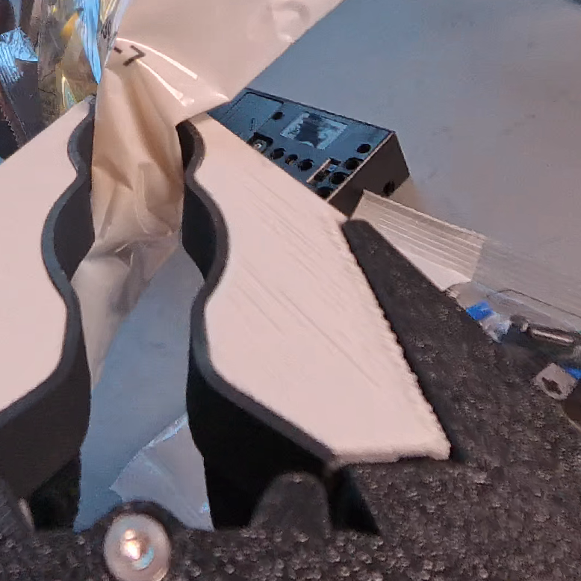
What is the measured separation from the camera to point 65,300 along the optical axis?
0.257ft

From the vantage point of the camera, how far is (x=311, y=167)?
0.764 ft

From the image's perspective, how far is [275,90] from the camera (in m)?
0.31

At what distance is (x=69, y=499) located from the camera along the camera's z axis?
0.21 metres

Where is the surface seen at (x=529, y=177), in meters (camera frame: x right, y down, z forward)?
(0.078, -0.043, 0.229)

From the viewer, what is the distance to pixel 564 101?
0.798 ft

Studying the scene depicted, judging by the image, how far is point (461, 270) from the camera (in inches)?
8.48

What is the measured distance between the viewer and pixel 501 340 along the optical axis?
195 mm

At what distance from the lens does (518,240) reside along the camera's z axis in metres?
0.22

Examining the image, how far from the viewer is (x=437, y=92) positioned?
0.27 m
